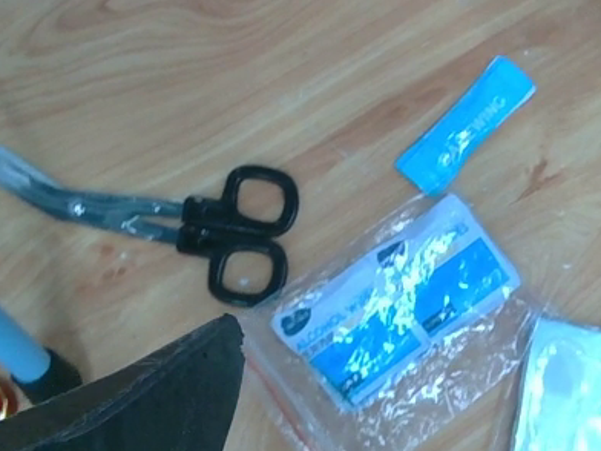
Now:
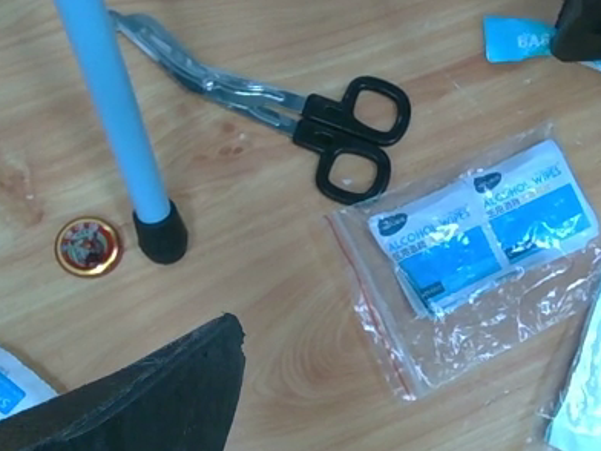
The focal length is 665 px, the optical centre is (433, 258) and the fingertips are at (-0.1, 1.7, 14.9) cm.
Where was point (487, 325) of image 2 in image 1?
[416, 406]
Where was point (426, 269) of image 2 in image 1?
[340, 362]
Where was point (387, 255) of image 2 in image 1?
[296, 354]
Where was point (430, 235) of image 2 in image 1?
[339, 324]
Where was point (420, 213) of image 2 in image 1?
[325, 303]
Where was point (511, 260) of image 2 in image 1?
[430, 332]
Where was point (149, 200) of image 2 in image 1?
[16, 358]
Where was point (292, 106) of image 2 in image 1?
[169, 214]
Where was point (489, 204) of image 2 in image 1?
[397, 278]
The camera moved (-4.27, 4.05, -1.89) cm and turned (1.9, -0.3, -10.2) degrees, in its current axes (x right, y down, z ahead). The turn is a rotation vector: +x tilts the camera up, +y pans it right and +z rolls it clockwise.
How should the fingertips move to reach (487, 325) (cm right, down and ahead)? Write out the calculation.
In image 1: (416, 406)
Lens distortion: small
Without the rotation = (416, 406) rotated by (-1.9, 0.3, 10.2) degrees = (391, 424)
Shift in y = 424 − 325 = 99 px
Pixels from centre = 424 − 258 = 166 px
Depth = (focal length × move down − pixels from centre × move ahead) ÷ shift = (665 × 4.05 − 166 × (-1.89)) ÷ 99 = (2693.25 − (-313.74)) ÷ 99 = 3006.99 ÷ 99 = 30.4 cm
Right of the camera = (x − centre x) × depth ÷ focal length = (487 − 433) × 30.4 ÷ 665 = 2.5 cm
Down from the camera = (y − centre y) × depth ÷ focal length = (325 − 258) × 30.4 ÷ 665 = 3.1 cm
Offset = (right, down, depth) − fingertips = (2.5, 3.1, 30.4) − (-0.1, 1.7, 14.9) = (2.6, 1.4, 15.5) cm
If I closed now, would that point be between the fingertips? no
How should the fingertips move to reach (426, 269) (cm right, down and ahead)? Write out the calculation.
In image 1: (340, 362)
Lens distortion: small
Without the rotation = (340, 362) rotated by (-1.9, 0.3, 10.2) degrees = (324, 367)
Shift in x = 324 − 426 = -102 px
Pixels from centre = 324 − 433 = -109 px
Depth = (focal length × move right − pixels from centre × move ahead) ÷ shift = (665 × (-4.27) − (-109) × (-1.89)) ÷ (-102) = (-2839.55 − 206.01) ÷ (-102) = -3045.56 ÷ (-102) = 29.9 cm
Right of the camera = (x − centre x) × depth ÷ focal length = (426 − 433) × 29.9 ÷ 665 = -0.3 cm
Down from the camera = (y − centre y) × depth ÷ focal length = (269 − 258) × 29.9 ÷ 665 = 0.5 cm
Offset = (right, down, depth) − fingertips = (-0.3, 0.5, 29.9) − (-0.1, 1.7, 14.9) = (-0.2, -1.2, 15.0) cm
If I closed now, would that point be between the fingertips? no
